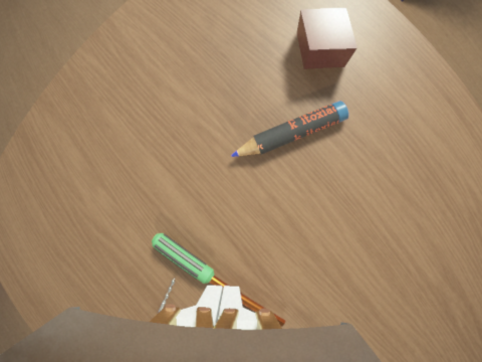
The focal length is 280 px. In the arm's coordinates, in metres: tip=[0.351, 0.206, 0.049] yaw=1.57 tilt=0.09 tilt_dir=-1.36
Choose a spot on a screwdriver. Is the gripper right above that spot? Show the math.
Screwdriver: pixel (197, 267)
Spot straight below the gripper: (237, 261)
Gap right in the image ≈ -0.031 m
Gap up in the image ≈ -0.003 m
Image right, in the arm's axes = (cos(yaw), sin(yaw)) = (cos(1.57), sin(1.57)) = (0.001, 1.000)
Image up, in the arm's axes = (-sin(yaw), cos(yaw)) = (-1.000, 0.001)
Move = gap right × image right + gap up × image up = -0.031 × (0.001, 1.000) + (-0.003) × (-1.000, 0.001) = (0.003, -0.031) m
New position = tip + move = (0.351, 0.206) + (0.003, -0.031) = (0.354, 0.175) m
Length of the move = √(0.003² + (-0.031)²) = 0.031 m
Lined up (within 0.02 m)? 0.031 ≥ 0.02, so no
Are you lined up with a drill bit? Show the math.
Drill bit: pixel (167, 295)
Spot straight below the gripper: (237, 261)
Gap right in the image ≈ -0.063 m
Gap up in the image ≈ -0.036 m
Image right, in the arm's axes = (cos(yaw), sin(yaw)) = (cos(1.57), sin(1.57)) = (0.001, 1.000)
Image up, in the arm's axes = (-sin(yaw), cos(yaw)) = (-1.000, 0.001)
Move = gap right × image right + gap up × image up = -0.063 × (0.001, 1.000) + (-0.036) × (-1.000, 0.001) = (0.036, -0.063) m
New position = tip + move = (0.351, 0.206) + (0.036, -0.063) = (0.387, 0.143) m
Length of the move = √(0.036² + (-0.063)²) = 0.073 m
Lined up (within 0.02 m)? 0.073 ≥ 0.02, so no
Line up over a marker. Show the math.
Marker: pixel (294, 129)
Spot straight below the gripper: (237, 261)
Gap right in the image ≈ 0.043 m
Gap up in the image ≈ 0.106 m
Image right, in the arm's axes = (cos(yaw), sin(yaw)) = (cos(1.57), sin(1.57)) = (0.001, 1.000)
Image up, in the arm's axes = (-sin(yaw), cos(yaw)) = (-1.000, 0.001)
Move = gap right × image right + gap up × image up = 0.043 × (0.001, 1.000) + 0.106 × (-1.000, 0.001) = (-0.106, 0.043) m
New position = tip + move = (0.351, 0.206) + (-0.106, 0.043) = (0.245, 0.249) m
Length of the move = √((-0.106)² + 0.043²) = 0.114 m
Lined up already (within 0.02 m)? 0.114 ≥ 0.02, so no
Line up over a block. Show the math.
Block: pixel (325, 38)
Spot straight below the gripper: (237, 261)
Gap right in the image ≈ 0.067 m
Gap up in the image ≈ 0.173 m
Image right, in the arm's axes = (cos(yaw), sin(yaw)) = (cos(1.57), sin(1.57)) = (0.001, 1.000)
Image up, in the arm's axes = (-sin(yaw), cos(yaw)) = (-1.000, 0.001)
Move = gap right × image right + gap up × image up = 0.067 × (0.001, 1.000) + 0.173 × (-1.000, 0.001) = (-0.173, 0.067) m
New position = tip + move = (0.351, 0.206) + (-0.173, 0.067) = (0.178, 0.273) m
Length of the move = √((-0.173)² + 0.067²) = 0.186 m
Lined up already (within 0.02 m)? 0.186 ≥ 0.02, so no
